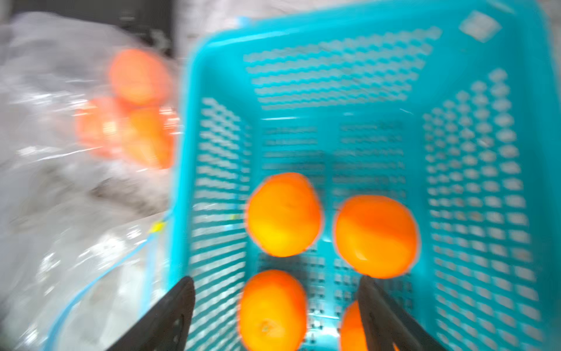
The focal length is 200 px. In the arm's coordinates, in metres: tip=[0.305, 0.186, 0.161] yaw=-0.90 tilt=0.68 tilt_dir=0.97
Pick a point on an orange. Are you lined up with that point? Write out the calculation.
Orange: pixel (271, 312)
Spot straight below the gripper: (300, 252)
Gap right in the image ≈ -0.029 m
Gap up in the image ≈ -0.053 m
Image right, in the arm's axes = (cos(yaw), sin(yaw)) = (cos(-0.90), sin(-0.90)) = (0.622, -0.783)
Image up, in the arm's axes = (-sin(yaw), cos(yaw)) = (0.783, 0.622)
Move = gap right * image right + gap up * image up = -0.029 * (0.622, -0.783) + (-0.053) * (0.783, 0.622) = (-0.060, -0.010) m
Target = tip + move = (0.305, 0.186) + (-0.060, -0.010) = (0.245, 0.176) m
Distance to move = sqrt((-0.060)^2 + (-0.010)^2) = 0.061 m
Lined up (within 0.02 m)? 0.061 >= 0.02, so no
